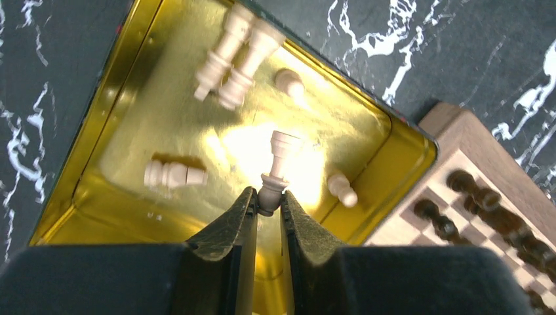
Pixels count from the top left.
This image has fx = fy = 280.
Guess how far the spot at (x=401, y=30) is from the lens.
18.2 cm from the camera.
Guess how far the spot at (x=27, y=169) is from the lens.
18.0 cm from the camera.
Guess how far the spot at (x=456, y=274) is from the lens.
3.1 cm from the camera.
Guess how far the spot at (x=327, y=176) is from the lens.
21.3 cm from the camera.
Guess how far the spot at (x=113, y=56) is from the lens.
14.0 cm from the camera.
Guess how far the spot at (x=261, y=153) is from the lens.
19.8 cm from the camera.
